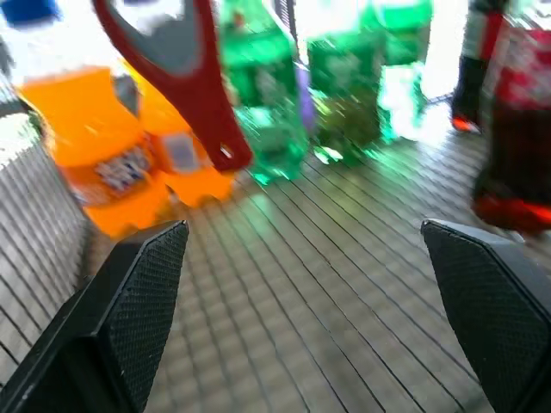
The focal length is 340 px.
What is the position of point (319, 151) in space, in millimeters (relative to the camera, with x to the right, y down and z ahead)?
(40, -50, 305)

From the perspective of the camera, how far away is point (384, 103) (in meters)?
0.298

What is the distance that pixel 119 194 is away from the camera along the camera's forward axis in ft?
0.773

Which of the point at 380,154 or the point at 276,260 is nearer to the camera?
the point at 276,260

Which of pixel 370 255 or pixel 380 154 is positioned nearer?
pixel 370 255

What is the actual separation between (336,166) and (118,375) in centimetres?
25.3

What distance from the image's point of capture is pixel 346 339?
0.158 metres

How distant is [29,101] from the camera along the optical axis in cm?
19.6

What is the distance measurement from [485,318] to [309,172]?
0.223 metres

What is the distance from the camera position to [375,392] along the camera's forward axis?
13.6 cm

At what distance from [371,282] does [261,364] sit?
72 millimetres

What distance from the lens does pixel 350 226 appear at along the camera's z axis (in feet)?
0.741

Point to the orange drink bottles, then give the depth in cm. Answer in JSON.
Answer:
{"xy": [104, 146], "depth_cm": 21.8}

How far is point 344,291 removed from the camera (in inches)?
7.16

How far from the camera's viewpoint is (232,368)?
154 millimetres

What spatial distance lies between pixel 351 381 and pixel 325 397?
13 millimetres

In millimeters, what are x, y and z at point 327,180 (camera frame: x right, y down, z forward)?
(42, -21, 276)

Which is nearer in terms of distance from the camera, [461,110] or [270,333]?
[270,333]
